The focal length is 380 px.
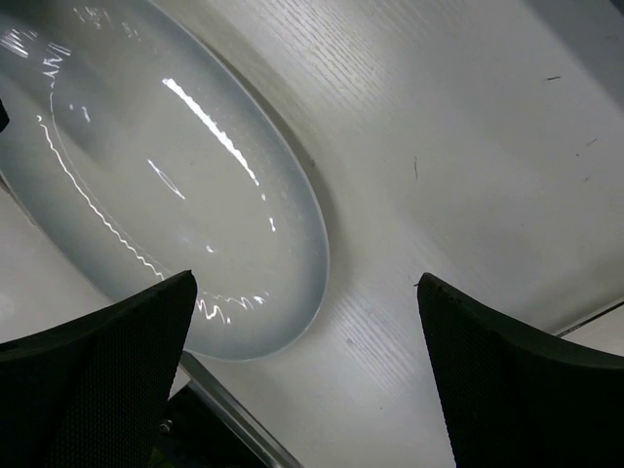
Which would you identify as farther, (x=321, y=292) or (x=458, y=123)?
(x=321, y=292)

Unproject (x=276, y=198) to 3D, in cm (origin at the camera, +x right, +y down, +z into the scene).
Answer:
(-3.3, -2.4, 28.6)

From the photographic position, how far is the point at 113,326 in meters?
0.091

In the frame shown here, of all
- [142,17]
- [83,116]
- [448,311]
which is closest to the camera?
[448,311]

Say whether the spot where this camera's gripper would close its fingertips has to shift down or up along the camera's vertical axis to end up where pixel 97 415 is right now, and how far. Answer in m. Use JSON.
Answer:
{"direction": "down", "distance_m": 0.022}

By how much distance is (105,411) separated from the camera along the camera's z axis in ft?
0.288

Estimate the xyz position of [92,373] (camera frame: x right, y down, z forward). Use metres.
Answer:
(-0.050, 0.031, 0.082)

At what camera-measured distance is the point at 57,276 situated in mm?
339

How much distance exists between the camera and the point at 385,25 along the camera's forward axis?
24.4 centimetres

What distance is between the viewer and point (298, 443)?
1.101 feet

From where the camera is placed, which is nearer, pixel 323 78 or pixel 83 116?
pixel 323 78

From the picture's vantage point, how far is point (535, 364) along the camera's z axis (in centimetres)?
6.7

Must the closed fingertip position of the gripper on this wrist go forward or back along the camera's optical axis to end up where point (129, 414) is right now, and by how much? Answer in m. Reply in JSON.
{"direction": "back", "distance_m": 0.051}

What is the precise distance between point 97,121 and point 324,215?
7.70 inches

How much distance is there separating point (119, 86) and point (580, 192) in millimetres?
336

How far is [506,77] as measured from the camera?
23.7cm

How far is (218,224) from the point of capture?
300mm

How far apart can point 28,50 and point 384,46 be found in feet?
0.898

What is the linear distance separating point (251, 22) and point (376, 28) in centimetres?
8.6

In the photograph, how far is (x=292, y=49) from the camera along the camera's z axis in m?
0.258

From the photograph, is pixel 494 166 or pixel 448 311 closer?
pixel 448 311

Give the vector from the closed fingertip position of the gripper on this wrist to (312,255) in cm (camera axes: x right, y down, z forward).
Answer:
(0.0, 0.0, 14.2)

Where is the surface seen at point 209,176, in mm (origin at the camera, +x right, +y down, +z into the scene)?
(-85, -42, 293)

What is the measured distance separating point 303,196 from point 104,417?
0.686 ft

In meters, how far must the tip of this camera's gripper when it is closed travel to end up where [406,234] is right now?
0.142

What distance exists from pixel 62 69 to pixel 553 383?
0.368 m

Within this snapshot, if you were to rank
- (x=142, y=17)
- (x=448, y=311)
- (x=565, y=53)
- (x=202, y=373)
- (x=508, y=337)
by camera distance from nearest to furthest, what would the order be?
(x=508, y=337) < (x=448, y=311) < (x=565, y=53) < (x=142, y=17) < (x=202, y=373)
